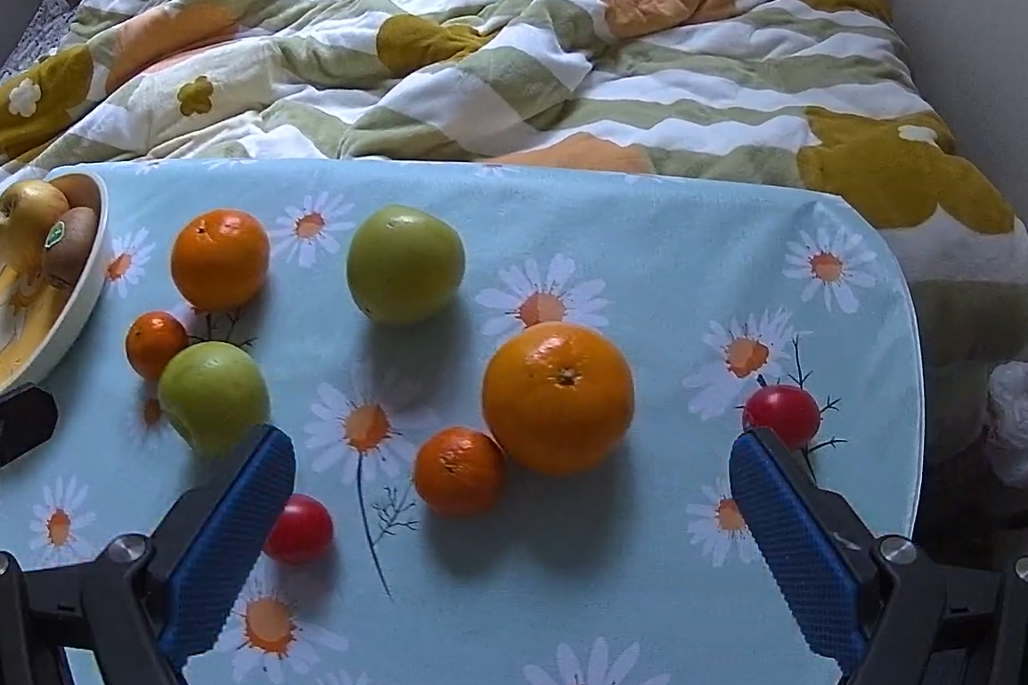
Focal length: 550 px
Can I get the width of the big orange at (557, 396)?
That'd be about 5.6 centimeters.
Before the grasp: does the small mandarin at (458, 471) fit within a 2 centimeters grip aperture? Reply YES or NO.
NO
Pick the farther one: the table at (684, 610) or the quilt at (507, 56).
The quilt lies farther out.
Tell me the distance from the viewpoint to the tablecloth at (594, 564).
19.3 centimeters or so.
